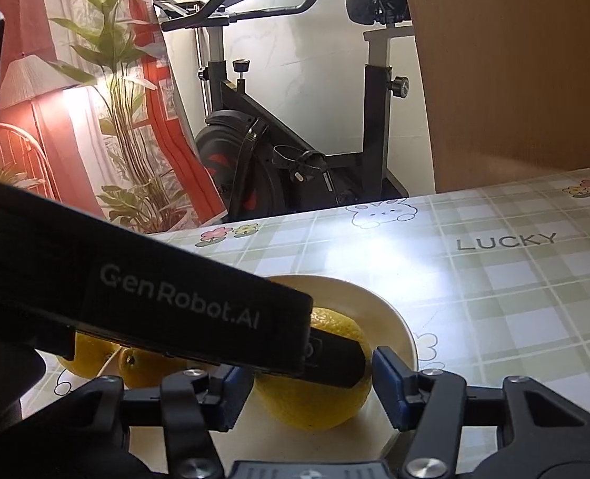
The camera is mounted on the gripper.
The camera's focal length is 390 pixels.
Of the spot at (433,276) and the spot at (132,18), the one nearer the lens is the spot at (433,276).
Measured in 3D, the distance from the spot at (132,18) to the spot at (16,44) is 38.6 cm.
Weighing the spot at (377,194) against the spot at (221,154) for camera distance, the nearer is the spot at (377,194).
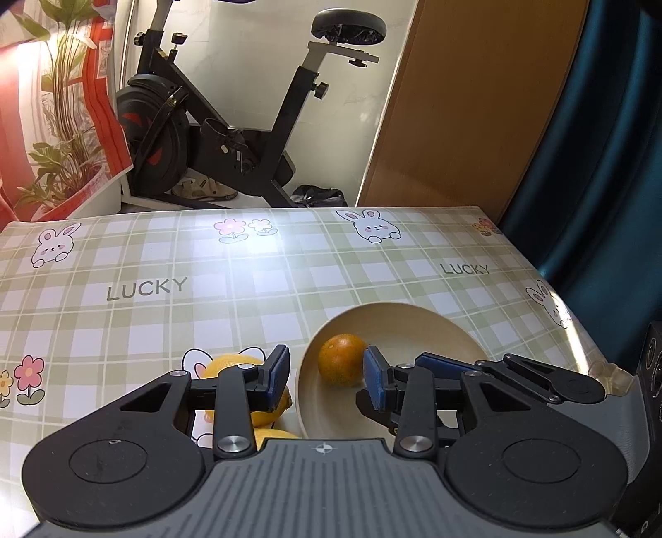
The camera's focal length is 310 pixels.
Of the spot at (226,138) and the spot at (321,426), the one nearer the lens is the spot at (321,426).
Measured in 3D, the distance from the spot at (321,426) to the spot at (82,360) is 21.4 cm.
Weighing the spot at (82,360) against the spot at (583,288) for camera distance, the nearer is the spot at (82,360).
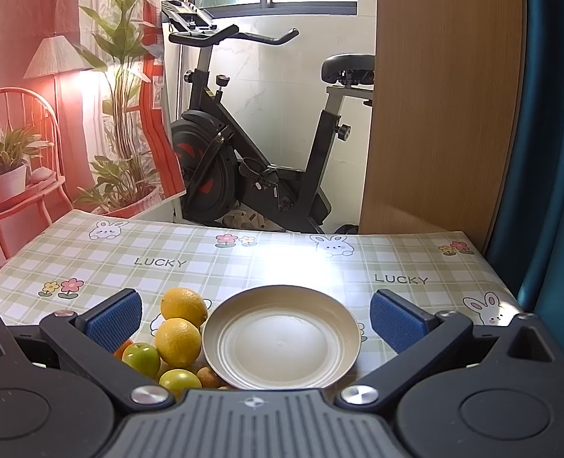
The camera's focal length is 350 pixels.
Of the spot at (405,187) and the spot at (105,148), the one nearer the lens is the spot at (405,187).
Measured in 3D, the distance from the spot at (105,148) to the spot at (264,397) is 131.5 cm.
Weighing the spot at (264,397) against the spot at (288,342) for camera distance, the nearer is the spot at (264,397).
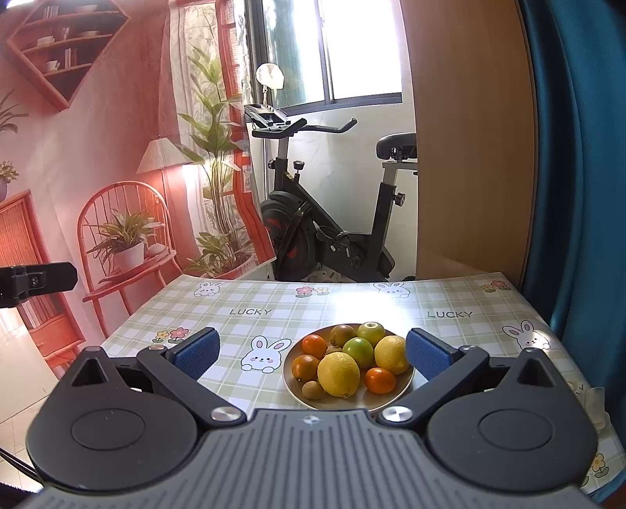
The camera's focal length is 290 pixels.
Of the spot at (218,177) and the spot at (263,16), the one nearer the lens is the spot at (218,177).
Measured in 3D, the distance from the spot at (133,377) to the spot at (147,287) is 111.8 cm.
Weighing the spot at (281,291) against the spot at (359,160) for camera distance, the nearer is the spot at (281,291).
